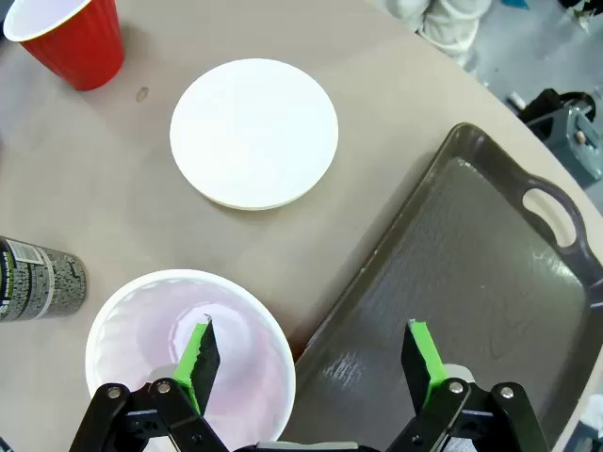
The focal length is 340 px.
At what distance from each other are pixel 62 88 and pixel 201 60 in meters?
0.144

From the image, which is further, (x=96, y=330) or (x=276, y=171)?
(x=276, y=171)

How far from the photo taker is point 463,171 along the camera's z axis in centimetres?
28.6

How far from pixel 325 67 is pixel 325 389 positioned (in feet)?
0.897

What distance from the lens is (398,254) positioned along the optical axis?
0.264 metres

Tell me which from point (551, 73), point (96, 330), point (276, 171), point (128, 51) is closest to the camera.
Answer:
point (96, 330)

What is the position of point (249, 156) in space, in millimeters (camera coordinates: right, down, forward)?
(-37, -50, 218)

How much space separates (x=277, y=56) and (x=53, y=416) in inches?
15.03

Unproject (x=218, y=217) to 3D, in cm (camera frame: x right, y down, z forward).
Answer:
(-6.7, -1.2, 25.3)

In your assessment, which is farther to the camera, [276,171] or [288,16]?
[288,16]

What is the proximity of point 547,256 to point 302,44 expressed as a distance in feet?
1.046

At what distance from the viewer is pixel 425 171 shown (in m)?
0.260

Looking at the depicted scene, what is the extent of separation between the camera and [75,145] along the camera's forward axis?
0.246 metres

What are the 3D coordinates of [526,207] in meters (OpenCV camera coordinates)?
(0.216, -0.025, 0.288)

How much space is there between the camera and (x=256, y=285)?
24.9 centimetres

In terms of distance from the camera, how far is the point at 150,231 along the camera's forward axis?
244 millimetres

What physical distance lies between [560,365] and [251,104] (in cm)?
38.3

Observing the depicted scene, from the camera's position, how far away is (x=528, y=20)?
1.340 metres

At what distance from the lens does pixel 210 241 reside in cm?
24.9

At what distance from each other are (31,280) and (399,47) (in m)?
0.367

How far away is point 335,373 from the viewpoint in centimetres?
24.2

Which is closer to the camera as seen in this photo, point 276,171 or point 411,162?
point 276,171

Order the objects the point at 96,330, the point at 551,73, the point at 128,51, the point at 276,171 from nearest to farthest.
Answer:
the point at 96,330 → the point at 276,171 → the point at 128,51 → the point at 551,73
